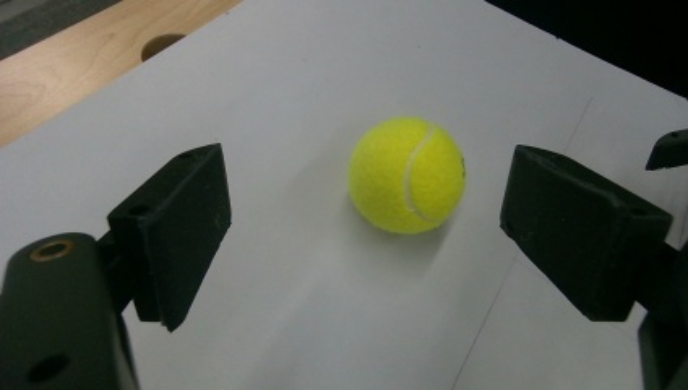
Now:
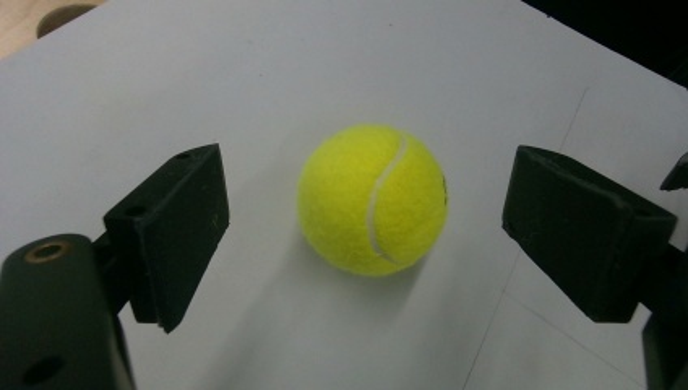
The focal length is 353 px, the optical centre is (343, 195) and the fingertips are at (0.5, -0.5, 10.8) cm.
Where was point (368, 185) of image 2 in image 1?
[404, 157]
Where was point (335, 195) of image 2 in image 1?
[379, 165]
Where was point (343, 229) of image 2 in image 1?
[385, 190]
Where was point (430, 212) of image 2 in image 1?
[452, 179]
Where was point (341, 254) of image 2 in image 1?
[383, 210]
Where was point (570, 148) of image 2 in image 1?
[574, 147]
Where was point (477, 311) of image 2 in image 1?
[492, 272]
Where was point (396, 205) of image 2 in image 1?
[426, 172]
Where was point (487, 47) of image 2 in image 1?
[503, 64]
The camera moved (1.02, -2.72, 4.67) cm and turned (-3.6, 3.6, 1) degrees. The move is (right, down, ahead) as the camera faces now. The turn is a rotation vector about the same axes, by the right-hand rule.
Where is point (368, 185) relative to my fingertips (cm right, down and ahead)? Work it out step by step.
Same point in image 1: (404, 157)
Lens distortion: small
Corrected for the turn = (404, 157) rotated by (3.6, -3.6, -1) degrees = (381, 134)
Parallax in y = 134 - 185 = -51 px
Pixels from centre = 134 - 195 = -61 px
Depth = (focal length * move down - pixels from centre * move ahead) / parallax = (353 * (-2.72) - (-61) * 4.67) / (-51) = (-960.16 - (-284.87)) / (-51) = -675.29 / (-51) = 13.2 cm
Right of the camera = (x - centre x) * depth / focal length = (368 - 343) * 13.2 / 353 = 0.9 cm
Down from the camera = (y - centre y) * depth / focal length = (185 - 195) * 13.2 / 353 = -0.4 cm
Offset = (right, down, depth) - fingertips = (0.9, -0.4, 13.2) - (0.5, -0.5, 10.8) = (0.4, 0.1, 2.4) cm
Between the fingers? no
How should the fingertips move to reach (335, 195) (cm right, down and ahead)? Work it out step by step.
Same point in image 1: (379, 165)
Lens distortion: small
Corrected for the turn = (379, 165) rotated by (3.6, -3.6, -1) degrees = (356, 142)
Parallax in y = 142 - 195 = -53 px
Pixels from centre = 142 - 195 = -53 px
Depth = (focal length * move down - pixels from centre * move ahead) / parallax = (353 * (-2.72) - (-53) * 4.67) / (-53) = (-960.16 - (-247.51)) / (-53) = -712.65 / (-53) = 13.4 cm
Right of the camera = (x - centre x) * depth / focal length = (335 - 343) * 13.4 / 353 = -0.3 cm
Down from the camera = (y - centre y) * depth / focal length = (195 - 195) * 13.4 / 353 = 0.0 cm
Offset = (right, down, depth) - fingertips = (-0.3, 0.0, 13.4) - (0.5, -0.5, 10.8) = (-0.8, 0.5, 2.6) cm
Between the fingers? no
